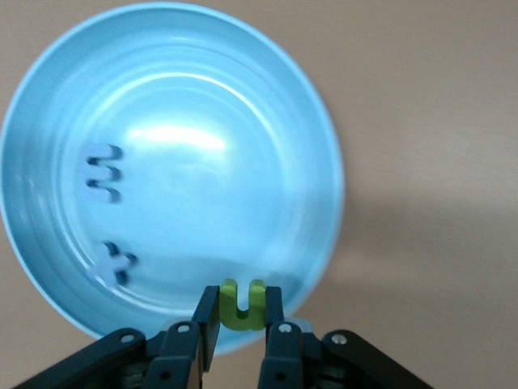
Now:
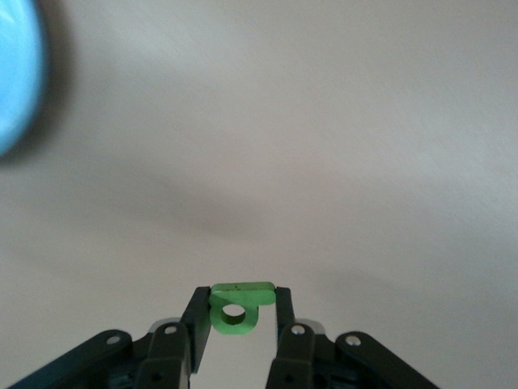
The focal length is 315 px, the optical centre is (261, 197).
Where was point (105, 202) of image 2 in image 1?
[408, 352]
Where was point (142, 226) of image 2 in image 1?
[467, 376]
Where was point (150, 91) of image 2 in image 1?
[465, 196]
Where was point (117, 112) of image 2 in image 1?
[420, 231]
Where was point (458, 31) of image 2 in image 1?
out of view
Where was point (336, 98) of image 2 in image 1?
out of view
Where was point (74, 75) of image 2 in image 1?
[354, 196]
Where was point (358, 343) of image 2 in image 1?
on the gripper
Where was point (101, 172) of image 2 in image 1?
[401, 313]
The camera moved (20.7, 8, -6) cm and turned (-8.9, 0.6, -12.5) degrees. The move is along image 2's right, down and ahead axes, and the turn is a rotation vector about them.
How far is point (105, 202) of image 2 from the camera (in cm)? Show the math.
In image 1: (408, 352)
Lens distortion: small
With the camera's turn undone = (408, 352) rotated by (8.9, -0.6, 12.5) degrees = (365, 320)
Shift in x = 365 - 105 = 260 px
Pixels from centre = 365 - 261 = 104 px
Depth = (focal length * move right - pixels from centre * move ahead) / shift = (315 * 20.7 - 104 * (-6)) / 260 = (6520.5 - (-624)) / 260 = 7144.5 / 260 = 27.5 cm
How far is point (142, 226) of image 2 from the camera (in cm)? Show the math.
In image 1: (467, 376)
Lens distortion: small
With the camera's turn undone = (467, 376) rotated by (8.9, -0.6, 12.5) degrees = (412, 351)
Shift in x = 412 - 142 = 270 px
Pixels from centre = 412 - 261 = 151 px
Depth = (focal length * move right - pixels from centre * move ahead) / shift = (315 * 20.7 - 151 * (-6)) / 270 = (6520.5 - (-906)) / 270 = 7426.5 / 270 = 27.5 cm
